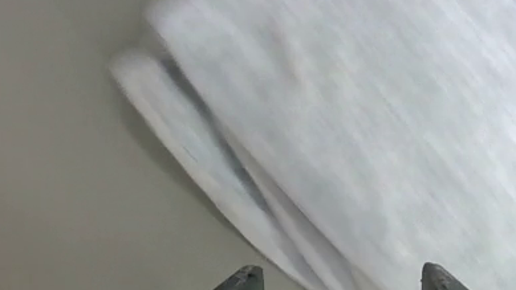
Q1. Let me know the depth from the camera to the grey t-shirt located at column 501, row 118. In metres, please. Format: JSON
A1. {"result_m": 0.200}

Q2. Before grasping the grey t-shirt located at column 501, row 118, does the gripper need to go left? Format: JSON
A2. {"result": false}

